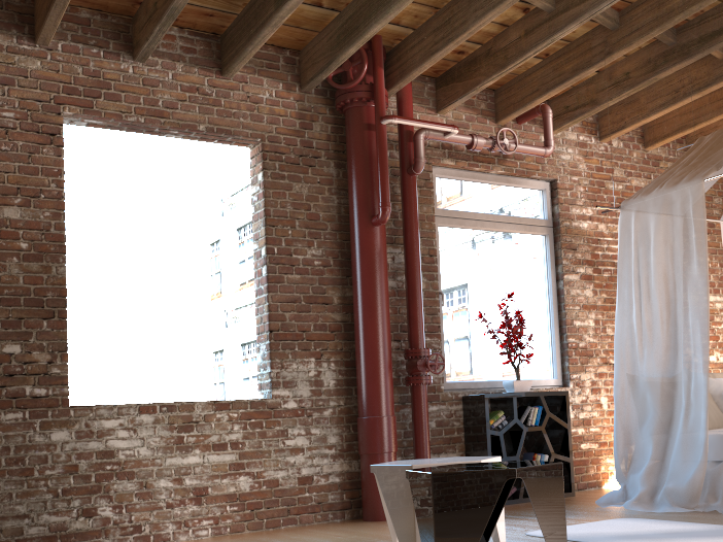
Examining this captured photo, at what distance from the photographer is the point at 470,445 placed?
22.5ft

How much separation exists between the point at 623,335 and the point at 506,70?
2.08m

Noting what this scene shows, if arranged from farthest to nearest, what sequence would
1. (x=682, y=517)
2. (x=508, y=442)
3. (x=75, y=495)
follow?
(x=508, y=442) > (x=75, y=495) > (x=682, y=517)

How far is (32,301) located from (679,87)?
16.9 feet

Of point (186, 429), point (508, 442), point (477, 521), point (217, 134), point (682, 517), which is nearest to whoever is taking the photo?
point (477, 521)

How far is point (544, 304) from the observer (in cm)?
766

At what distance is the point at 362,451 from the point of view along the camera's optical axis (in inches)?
247

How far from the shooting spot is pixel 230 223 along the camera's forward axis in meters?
36.9

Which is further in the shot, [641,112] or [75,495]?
[641,112]

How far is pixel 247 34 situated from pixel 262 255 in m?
1.45

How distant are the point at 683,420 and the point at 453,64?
325 cm

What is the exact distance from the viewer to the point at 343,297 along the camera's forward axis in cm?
664

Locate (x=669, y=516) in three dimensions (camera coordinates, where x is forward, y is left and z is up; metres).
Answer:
(5.28, -1.88, -1.49)

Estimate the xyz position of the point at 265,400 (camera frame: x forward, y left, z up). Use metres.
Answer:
(6.22, 0.65, -0.88)

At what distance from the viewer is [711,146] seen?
6.32m

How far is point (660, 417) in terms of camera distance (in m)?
5.79

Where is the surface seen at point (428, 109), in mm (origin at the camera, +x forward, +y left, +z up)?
(7285, -534, 1266)

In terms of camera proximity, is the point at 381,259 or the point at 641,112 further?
the point at 641,112

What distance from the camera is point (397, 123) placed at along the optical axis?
7.12 meters

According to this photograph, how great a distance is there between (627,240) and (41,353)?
12.6 ft

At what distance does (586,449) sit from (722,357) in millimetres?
2023

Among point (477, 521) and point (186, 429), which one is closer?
point (477, 521)

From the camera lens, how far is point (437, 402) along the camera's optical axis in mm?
6876
